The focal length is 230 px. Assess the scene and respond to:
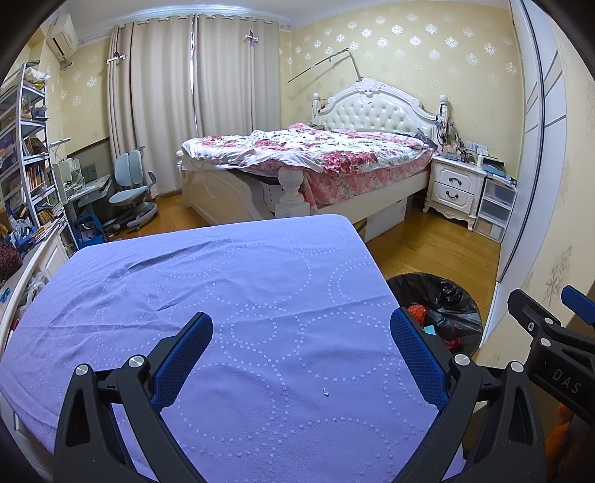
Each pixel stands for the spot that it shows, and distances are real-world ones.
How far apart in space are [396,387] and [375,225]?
1409 mm

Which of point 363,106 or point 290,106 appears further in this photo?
point 290,106

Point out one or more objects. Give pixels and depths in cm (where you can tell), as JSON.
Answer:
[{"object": "white nightstand", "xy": [456, 186], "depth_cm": 159.2}, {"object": "desk chair", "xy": [130, 190], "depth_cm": 187.6}, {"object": "bed", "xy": [316, 156]}, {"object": "purple tablecloth", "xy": [223, 282], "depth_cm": 32.6}]

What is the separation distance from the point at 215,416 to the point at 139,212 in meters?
2.559

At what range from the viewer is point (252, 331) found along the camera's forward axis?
0.251 metres

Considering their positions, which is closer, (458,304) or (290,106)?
(458,304)

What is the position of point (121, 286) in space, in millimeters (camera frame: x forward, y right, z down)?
(313, -318, 66)

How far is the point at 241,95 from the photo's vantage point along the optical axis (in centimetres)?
257.7

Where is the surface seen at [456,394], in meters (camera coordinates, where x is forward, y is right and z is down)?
(0.047, 0.049, 0.045)

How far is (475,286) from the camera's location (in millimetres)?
1080

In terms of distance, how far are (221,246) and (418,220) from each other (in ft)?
6.032

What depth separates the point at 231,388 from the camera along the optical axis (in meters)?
0.189

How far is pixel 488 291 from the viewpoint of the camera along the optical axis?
1.023 meters

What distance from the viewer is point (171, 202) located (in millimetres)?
2448

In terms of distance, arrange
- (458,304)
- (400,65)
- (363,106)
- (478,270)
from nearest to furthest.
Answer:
(458,304), (478,270), (400,65), (363,106)

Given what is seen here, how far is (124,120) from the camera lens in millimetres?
1740

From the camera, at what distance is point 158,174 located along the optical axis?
2369 millimetres

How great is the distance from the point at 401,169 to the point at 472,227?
955mm
